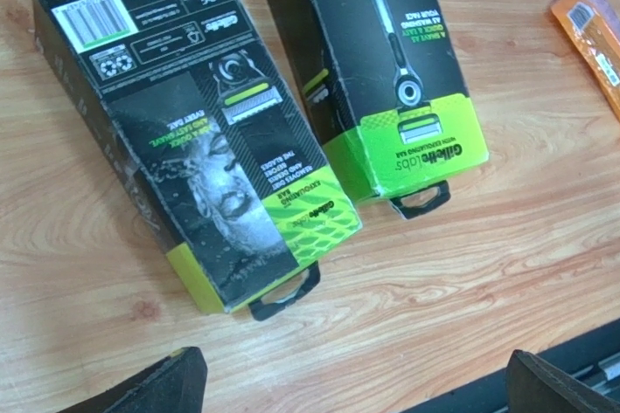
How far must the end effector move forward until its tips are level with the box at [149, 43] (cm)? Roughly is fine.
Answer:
20 cm
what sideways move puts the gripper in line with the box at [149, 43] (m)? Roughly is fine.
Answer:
0.11 m left
